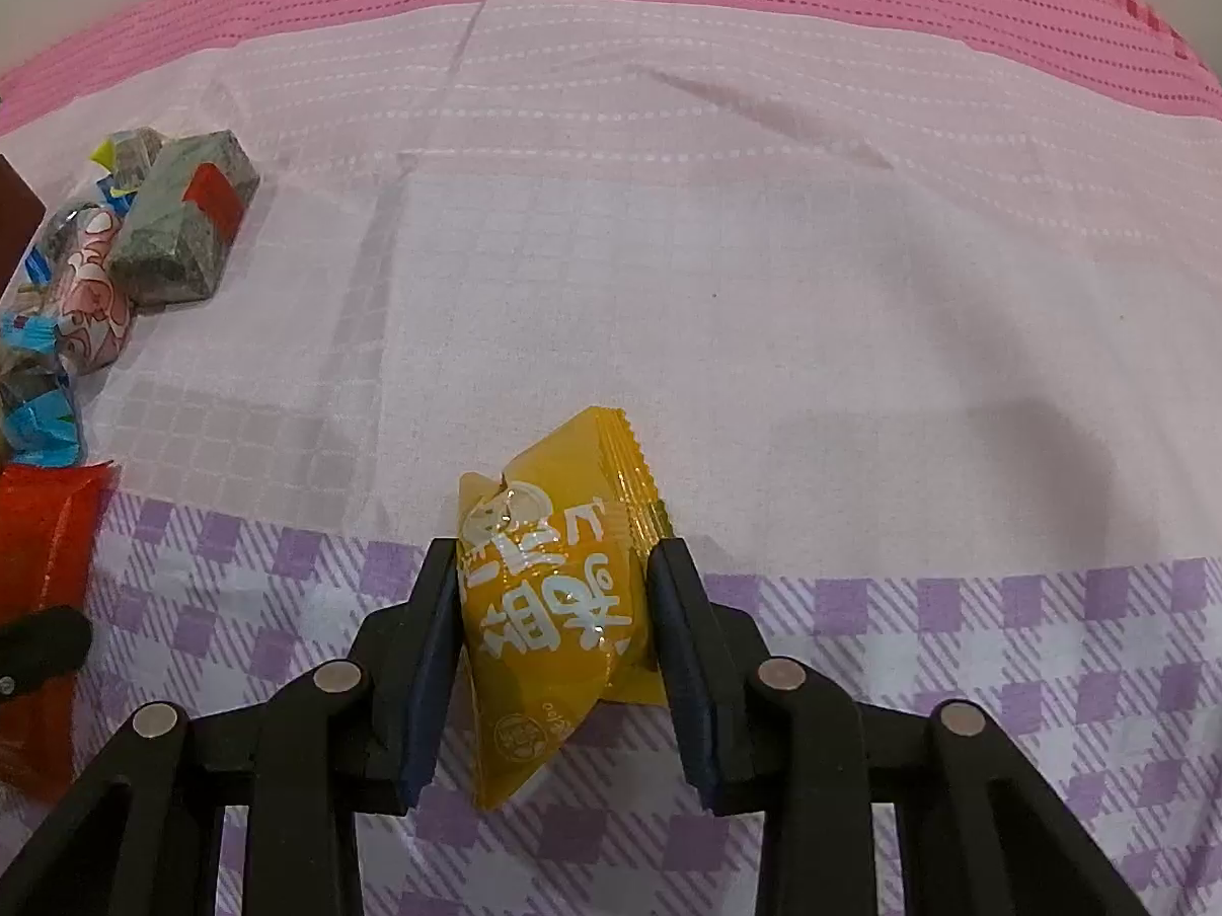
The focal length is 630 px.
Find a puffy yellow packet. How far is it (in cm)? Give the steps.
Position in the image: (557, 540)
Opposite edges: (463, 613), (646, 599)
Size in the image = sqrt((646 - 463)^2 + (613 - 599)^2) = 184 px
True size: about 3.0 cm
Distance = focal length * true size / size in the image = 630 * 3.0 / 184 = 10.3 cm
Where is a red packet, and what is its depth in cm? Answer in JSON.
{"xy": [33, 558], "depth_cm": 13.1}
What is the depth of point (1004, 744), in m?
0.055
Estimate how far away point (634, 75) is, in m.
0.207
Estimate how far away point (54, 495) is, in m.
0.141
